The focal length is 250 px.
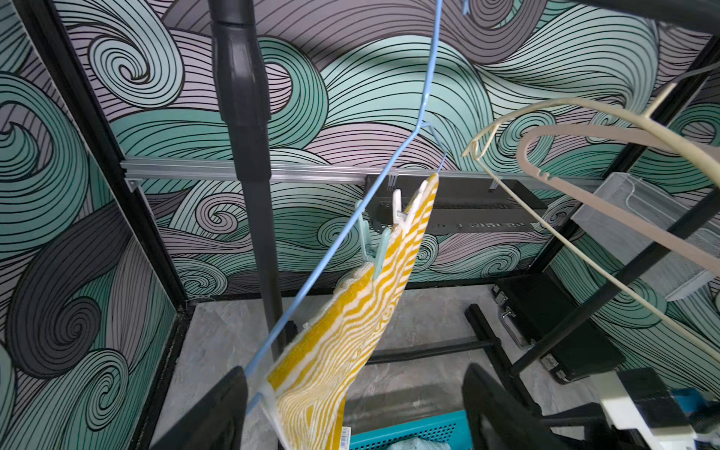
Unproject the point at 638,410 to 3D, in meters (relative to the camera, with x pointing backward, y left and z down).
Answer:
(-0.203, -0.228, 0.136)

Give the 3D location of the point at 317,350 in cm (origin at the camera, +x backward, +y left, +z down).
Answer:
(-18.7, 2.8, 8.3)

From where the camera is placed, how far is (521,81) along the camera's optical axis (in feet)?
1.752

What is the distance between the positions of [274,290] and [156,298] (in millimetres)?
535

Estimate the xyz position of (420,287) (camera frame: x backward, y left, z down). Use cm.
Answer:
(-85.6, -22.1, 18.4)

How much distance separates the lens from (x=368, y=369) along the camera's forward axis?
0.637 metres

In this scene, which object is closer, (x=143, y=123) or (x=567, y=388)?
(x=143, y=123)

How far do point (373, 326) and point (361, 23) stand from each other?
451mm

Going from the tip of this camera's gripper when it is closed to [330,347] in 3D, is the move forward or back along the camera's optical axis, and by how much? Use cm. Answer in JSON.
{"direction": "forward", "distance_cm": 11.2}

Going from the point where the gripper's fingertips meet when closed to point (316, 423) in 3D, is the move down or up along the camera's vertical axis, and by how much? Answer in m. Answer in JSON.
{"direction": "down", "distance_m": 0.138}

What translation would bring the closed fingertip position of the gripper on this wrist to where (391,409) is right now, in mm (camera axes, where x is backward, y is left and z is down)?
(-484, -83, 335)

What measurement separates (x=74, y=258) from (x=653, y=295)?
1.244m

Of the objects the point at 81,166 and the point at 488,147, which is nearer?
the point at 81,166

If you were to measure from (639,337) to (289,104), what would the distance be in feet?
3.386

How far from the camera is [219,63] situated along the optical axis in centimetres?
14.3

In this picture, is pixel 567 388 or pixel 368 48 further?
pixel 567 388

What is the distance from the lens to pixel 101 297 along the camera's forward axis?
456mm

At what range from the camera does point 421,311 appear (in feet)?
2.560

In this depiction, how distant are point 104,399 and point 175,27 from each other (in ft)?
1.986

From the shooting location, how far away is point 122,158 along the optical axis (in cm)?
48.0

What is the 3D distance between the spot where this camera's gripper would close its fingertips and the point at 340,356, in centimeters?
14.9

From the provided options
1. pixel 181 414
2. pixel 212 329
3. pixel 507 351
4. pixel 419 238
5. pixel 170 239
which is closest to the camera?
pixel 419 238

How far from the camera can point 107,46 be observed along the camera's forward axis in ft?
1.266

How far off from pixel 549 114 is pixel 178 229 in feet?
3.031

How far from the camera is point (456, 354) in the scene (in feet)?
2.275

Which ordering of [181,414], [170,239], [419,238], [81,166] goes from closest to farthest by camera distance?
[419,238] < [81,166] < [181,414] < [170,239]

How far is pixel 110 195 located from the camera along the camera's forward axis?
48.4 cm
